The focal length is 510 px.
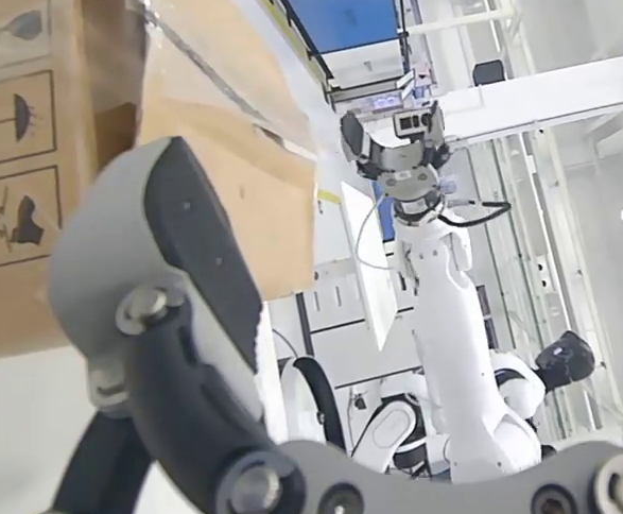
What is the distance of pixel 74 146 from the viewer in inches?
8.20

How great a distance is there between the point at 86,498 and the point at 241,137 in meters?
0.306

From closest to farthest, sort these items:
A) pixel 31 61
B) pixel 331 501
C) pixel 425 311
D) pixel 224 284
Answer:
pixel 331 501 < pixel 224 284 < pixel 31 61 < pixel 425 311

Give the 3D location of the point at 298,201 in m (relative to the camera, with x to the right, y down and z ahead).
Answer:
(-0.012, -0.052, 0.498)

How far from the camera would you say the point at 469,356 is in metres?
0.661

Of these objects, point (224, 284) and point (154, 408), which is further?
point (224, 284)

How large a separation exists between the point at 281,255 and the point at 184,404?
0.355m

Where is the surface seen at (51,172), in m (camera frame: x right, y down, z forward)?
(-0.094, -0.032, 0.209)

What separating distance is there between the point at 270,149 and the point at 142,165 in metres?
0.331

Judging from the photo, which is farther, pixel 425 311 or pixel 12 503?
pixel 425 311

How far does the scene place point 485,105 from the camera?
17.194 ft

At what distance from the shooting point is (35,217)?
0.690 ft

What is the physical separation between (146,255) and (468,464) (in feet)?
2.170

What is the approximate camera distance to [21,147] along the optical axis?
21.2 centimetres

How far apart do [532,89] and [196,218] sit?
5.716 m

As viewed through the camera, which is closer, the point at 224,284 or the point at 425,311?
the point at 224,284

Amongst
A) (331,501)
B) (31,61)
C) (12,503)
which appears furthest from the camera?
(12,503)

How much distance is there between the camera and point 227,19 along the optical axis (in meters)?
0.387

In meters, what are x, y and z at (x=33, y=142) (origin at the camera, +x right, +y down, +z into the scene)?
(-0.103, -0.043, 0.211)

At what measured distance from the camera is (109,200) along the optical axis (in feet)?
0.327

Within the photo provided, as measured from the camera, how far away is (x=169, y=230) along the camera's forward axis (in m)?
0.100

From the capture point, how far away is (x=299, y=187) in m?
0.503

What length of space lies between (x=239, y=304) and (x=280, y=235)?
0.327m
